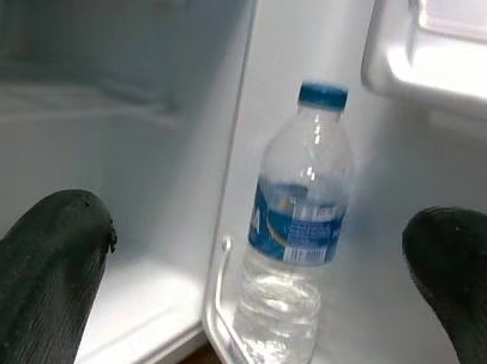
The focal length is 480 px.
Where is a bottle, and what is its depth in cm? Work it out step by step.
Location: (306, 169)
Opposite edges: (250, 221), (339, 236)
Span in the image = sqrt((339 - 250)^2 + (236 - 221)^2) = 90 px
True span ≈ 5.9 cm
Distance = focal length * true span / span in the image = 480 * 5.9 / 90 = 31.5 cm
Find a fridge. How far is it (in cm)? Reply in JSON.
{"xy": [142, 90], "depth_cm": 49.2}
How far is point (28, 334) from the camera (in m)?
0.063
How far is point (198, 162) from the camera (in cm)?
46.2
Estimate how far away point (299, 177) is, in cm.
29.5
